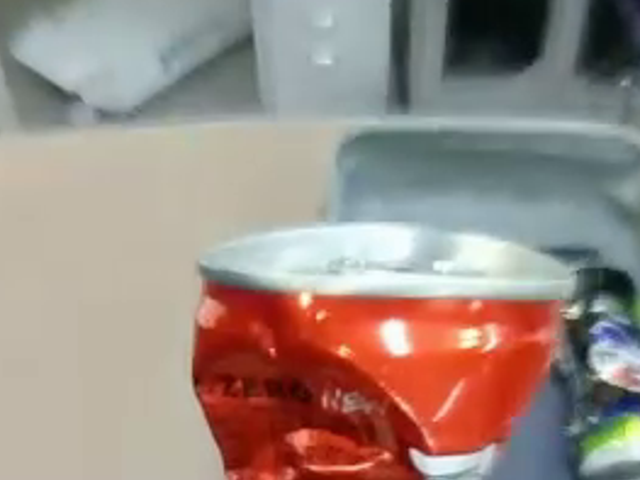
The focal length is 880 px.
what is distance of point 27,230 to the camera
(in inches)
~24.4 inches
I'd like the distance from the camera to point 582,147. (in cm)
~57.1 centimeters
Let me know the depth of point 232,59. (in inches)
~79.6 inches
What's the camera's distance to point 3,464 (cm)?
~50.1 centimeters
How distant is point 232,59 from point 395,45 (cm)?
~42.8 centimeters
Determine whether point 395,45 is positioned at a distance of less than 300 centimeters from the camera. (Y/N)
Y
